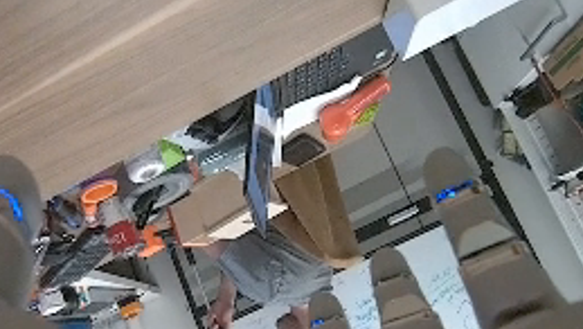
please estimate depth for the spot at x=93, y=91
Roughly 15.7 in
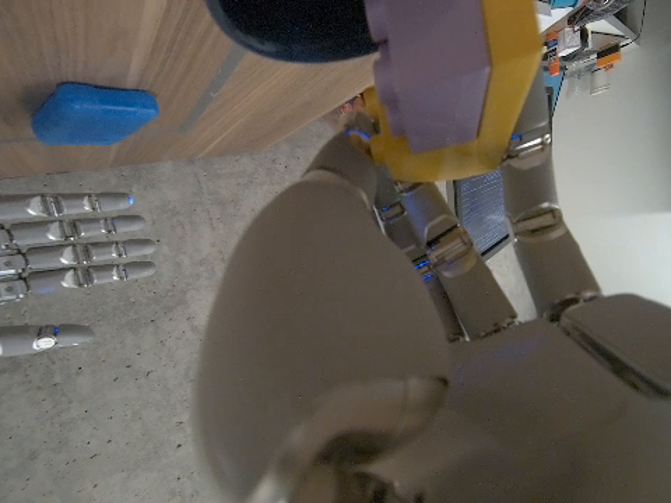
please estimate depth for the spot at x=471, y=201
Roughly 26.5 in
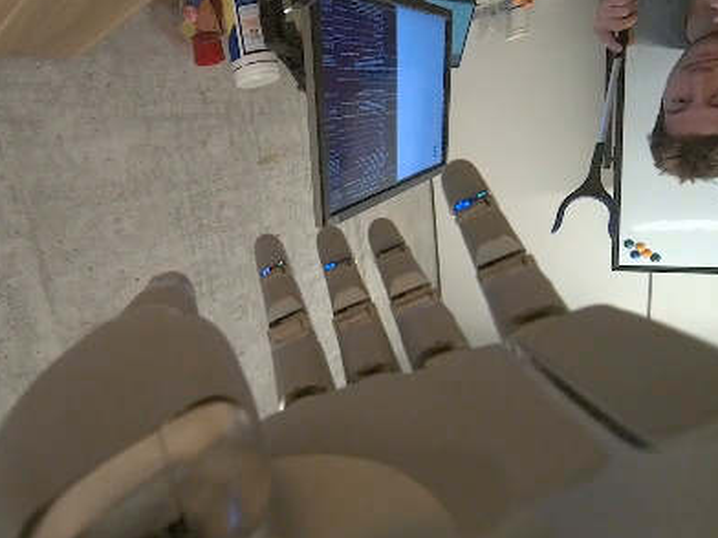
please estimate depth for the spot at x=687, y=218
Roughly 66.2 in
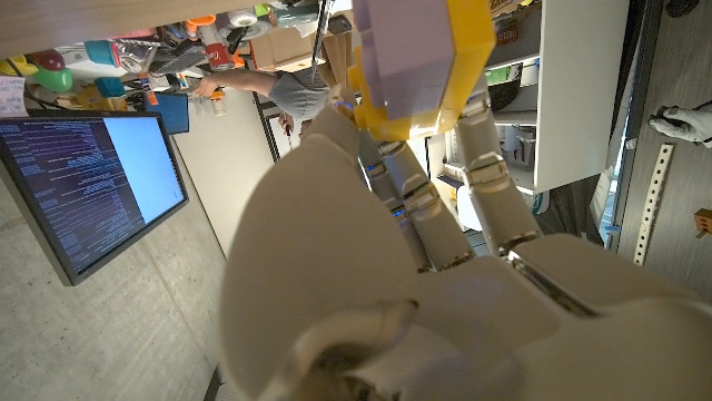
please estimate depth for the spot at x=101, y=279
Roughly 44.7 in
